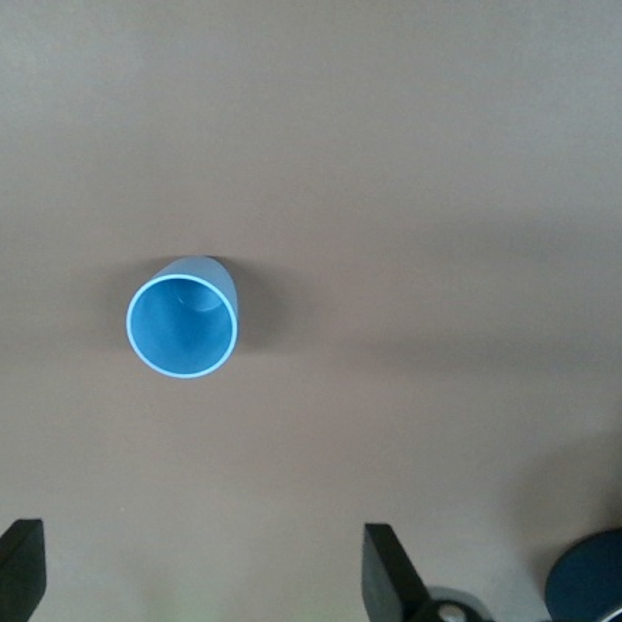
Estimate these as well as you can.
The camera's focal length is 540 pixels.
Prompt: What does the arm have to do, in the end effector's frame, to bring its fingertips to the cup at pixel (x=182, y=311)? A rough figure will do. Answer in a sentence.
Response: The gripper should go 0.04 metres to the left, 0.05 metres up and 0.33 metres forward.

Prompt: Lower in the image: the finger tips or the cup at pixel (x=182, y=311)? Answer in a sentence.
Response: In the image, the finger tips appear lower than the cup at pixel (x=182, y=311).

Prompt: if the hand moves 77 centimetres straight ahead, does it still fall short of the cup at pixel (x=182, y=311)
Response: no

